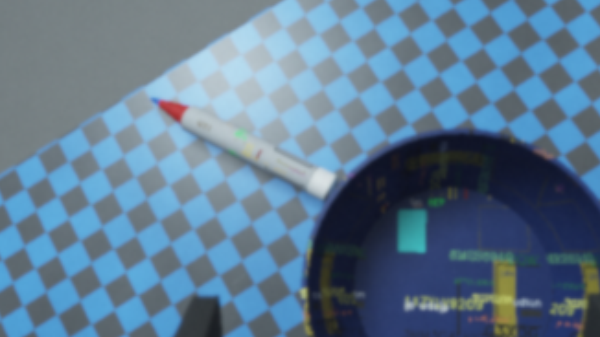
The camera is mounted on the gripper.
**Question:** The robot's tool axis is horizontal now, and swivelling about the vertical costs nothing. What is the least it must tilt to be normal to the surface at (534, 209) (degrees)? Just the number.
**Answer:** 31

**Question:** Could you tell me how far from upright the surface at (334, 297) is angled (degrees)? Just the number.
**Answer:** 25

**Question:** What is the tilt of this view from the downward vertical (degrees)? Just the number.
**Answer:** 13

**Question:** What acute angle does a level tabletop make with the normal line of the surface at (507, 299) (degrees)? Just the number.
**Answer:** 90

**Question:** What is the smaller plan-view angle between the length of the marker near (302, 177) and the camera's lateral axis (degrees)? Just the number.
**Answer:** 28

